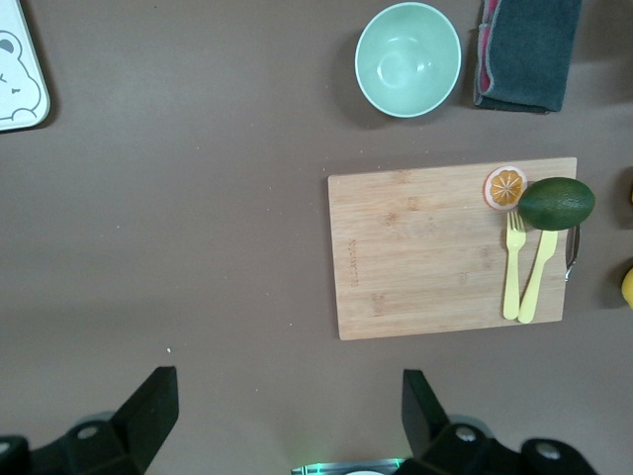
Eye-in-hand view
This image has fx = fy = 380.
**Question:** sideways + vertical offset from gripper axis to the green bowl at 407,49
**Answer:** The gripper should go 12.1cm to the right and 25.1cm up.

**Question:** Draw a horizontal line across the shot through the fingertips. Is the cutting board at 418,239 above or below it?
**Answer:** In the shot, the cutting board at 418,239 is above the fingertips.

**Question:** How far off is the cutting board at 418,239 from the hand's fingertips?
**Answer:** approx 39.0cm

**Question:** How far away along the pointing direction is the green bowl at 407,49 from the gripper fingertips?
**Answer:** 32.4cm ahead.

